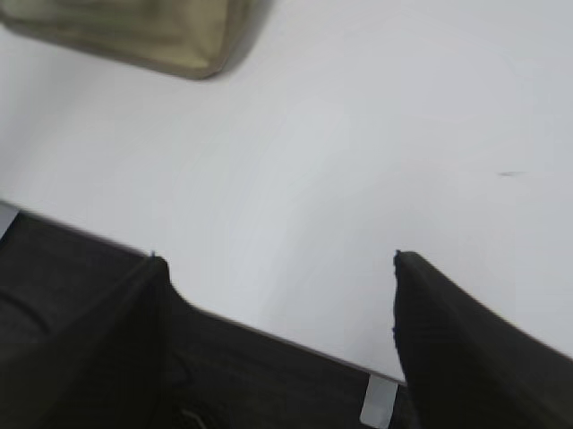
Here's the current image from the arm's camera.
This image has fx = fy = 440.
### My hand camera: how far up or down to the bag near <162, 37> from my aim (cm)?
Up: 4 cm

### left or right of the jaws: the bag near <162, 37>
Left

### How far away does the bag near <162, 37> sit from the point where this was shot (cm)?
37 cm

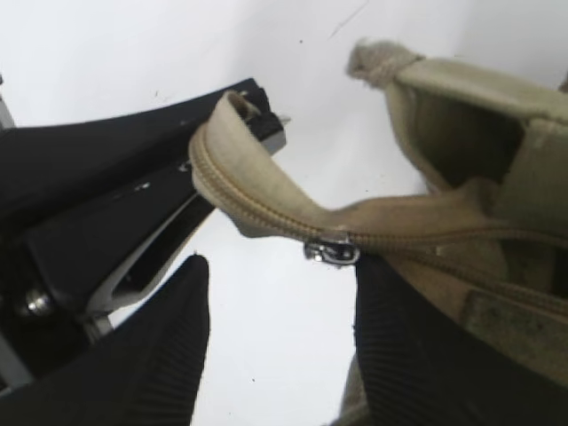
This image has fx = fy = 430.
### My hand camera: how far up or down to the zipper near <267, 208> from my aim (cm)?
Up: 3 cm

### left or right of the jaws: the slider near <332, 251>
Right

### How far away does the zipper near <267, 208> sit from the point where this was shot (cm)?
10 cm

